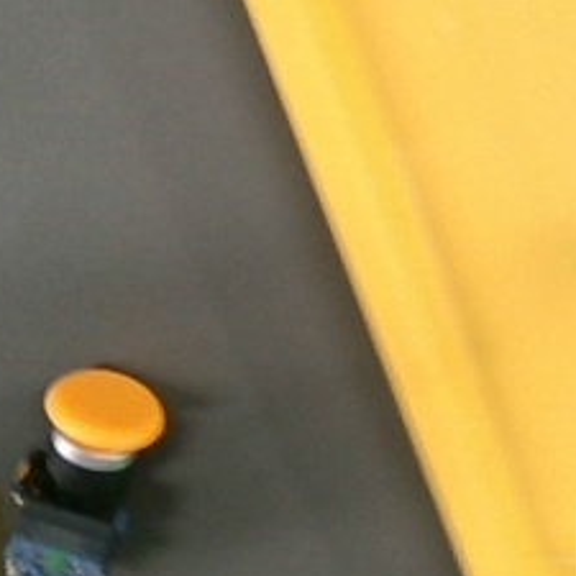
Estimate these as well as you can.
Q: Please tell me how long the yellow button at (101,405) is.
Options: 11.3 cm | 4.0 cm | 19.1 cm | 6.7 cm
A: 4.0 cm
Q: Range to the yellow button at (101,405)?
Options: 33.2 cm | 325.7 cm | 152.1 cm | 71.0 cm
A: 33.2 cm
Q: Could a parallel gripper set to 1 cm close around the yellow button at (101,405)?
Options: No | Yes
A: No
